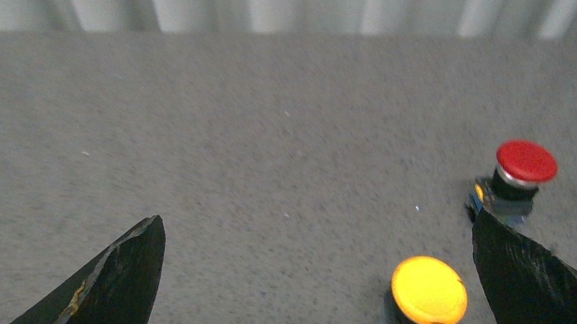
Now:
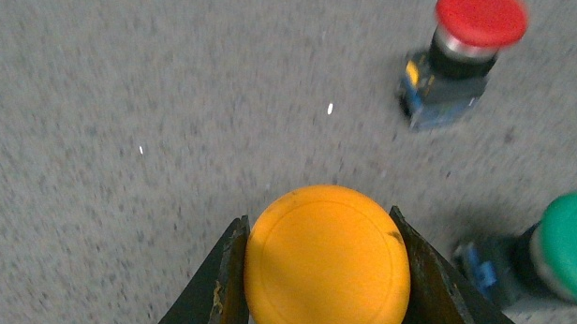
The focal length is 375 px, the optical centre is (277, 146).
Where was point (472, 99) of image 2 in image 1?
[522, 216]
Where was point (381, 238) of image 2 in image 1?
moved
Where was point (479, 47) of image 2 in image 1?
[525, 181]
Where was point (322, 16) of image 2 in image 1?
[413, 145]
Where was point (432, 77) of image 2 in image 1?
[493, 196]
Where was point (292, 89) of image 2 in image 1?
[390, 191]
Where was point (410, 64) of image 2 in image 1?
[478, 185]
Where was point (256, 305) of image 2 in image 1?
moved
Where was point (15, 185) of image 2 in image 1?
[203, 223]
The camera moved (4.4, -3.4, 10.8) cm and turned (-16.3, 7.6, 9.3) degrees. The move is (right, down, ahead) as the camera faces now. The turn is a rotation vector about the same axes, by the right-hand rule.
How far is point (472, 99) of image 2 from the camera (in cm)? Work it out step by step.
In image 1: (522, 216)
Lens distortion: small
Corrected for the turn = (522, 216) rotated by (16.3, -7.6, -9.3) degrees = (456, 74)
Disparity in y = 74 - 99 = -25 px
Pixels from centre = 74 - 146 = -72 px
Depth = (focal length * move down - pixels from centre * move ahead) / disparity = (375 * (-3.4) - (-72) * 10.8) / (-25) = (-1275 - (-777.6)) / (-25) = -497.4 / (-25) = 19.9 cm
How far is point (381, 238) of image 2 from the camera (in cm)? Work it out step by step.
In image 1: it moved, so can't triangulate
Estimated depth: about 8.3 cm
